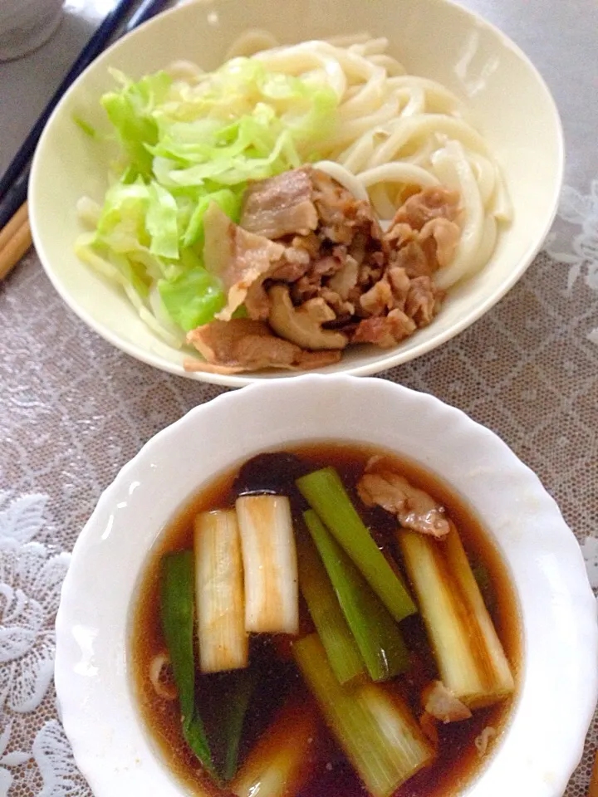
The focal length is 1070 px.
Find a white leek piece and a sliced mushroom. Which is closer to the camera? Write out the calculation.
White leek piece: pixel (457, 619), depth ≈ 31.4 cm
Sliced mushroom: pixel (303, 321), depth ≈ 37.6 cm
Depths: 31.4 < 37.6
Closer: white leek piece
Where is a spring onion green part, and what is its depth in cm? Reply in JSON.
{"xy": [182, 645], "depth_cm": 31.5}
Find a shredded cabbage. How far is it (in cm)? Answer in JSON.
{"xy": [193, 175], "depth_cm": 40.0}
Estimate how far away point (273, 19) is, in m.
0.436
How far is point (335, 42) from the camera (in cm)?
43.7
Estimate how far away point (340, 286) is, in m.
0.383
